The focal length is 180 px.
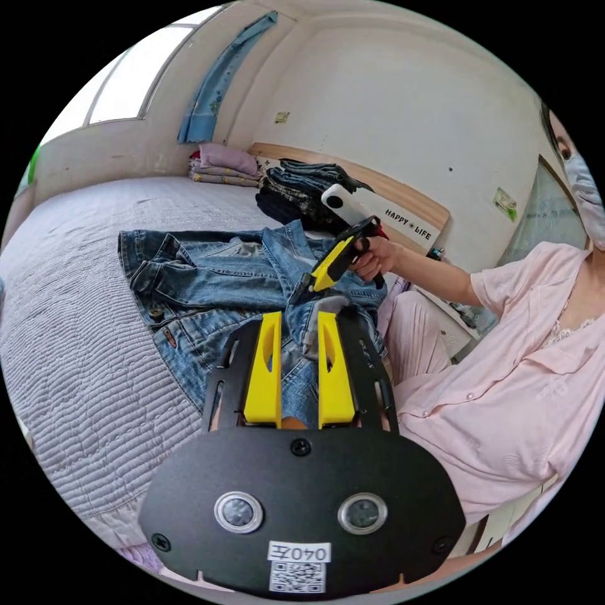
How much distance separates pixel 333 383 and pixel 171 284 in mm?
292

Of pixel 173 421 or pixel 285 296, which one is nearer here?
pixel 173 421

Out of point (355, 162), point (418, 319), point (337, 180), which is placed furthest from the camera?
point (355, 162)

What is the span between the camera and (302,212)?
2.837ft

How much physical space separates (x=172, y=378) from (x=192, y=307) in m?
0.118

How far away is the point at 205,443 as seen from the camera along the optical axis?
4.3cm

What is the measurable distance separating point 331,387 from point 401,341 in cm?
56.3

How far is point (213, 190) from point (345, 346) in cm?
156.3

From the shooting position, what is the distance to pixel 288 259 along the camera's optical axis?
1.383 feet

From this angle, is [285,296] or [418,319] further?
[418,319]

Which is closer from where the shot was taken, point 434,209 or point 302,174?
point 302,174

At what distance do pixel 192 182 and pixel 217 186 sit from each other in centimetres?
24.5

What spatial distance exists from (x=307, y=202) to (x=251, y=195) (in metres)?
0.769

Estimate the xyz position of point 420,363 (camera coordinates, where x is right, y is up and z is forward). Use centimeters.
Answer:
(34.3, -16.6, 44.9)

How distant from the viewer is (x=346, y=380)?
0.245 feet

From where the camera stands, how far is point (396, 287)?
806mm

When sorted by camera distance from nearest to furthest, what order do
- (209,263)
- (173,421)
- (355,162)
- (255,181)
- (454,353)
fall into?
1. (173,421)
2. (209,263)
3. (454,353)
4. (355,162)
5. (255,181)

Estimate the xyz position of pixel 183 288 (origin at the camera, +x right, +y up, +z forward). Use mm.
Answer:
(-206, 32, 258)

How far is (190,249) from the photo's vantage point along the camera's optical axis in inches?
14.73

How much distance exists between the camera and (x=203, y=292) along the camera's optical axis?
10.71 inches

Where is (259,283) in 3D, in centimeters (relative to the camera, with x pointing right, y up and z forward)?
(-9.1, 4.7, 33.7)

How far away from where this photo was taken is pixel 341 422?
6.0 centimetres

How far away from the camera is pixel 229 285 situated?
0.309 meters
